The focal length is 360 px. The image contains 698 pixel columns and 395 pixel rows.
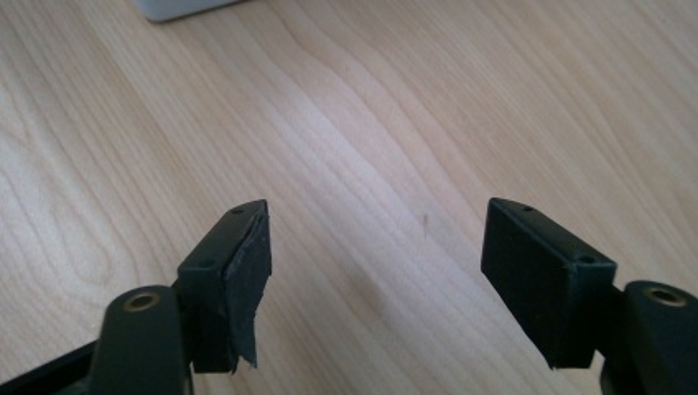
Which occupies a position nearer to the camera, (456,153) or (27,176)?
(27,176)

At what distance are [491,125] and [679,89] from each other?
0.151 meters

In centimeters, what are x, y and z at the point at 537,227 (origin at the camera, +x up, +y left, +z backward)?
(-0.7, -4.2, -7.8)

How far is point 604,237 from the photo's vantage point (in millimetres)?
172

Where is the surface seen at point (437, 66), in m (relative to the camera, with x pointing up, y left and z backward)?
(0.065, -0.044, -0.177)

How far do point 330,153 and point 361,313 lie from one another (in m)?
0.064

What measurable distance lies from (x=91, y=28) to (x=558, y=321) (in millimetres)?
179

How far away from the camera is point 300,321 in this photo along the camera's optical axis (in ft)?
0.410

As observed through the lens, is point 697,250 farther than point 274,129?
Yes

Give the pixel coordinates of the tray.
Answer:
(176, 7)

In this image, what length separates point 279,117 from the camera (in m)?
0.146

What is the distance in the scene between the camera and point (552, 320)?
0.071 meters

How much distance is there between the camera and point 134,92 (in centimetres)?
13.3

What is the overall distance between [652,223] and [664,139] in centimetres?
5.8

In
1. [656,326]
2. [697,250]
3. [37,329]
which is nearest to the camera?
[656,326]

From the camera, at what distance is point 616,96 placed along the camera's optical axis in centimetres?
20.7

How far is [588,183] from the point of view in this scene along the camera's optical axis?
18.0cm

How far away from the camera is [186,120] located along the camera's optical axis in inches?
5.34
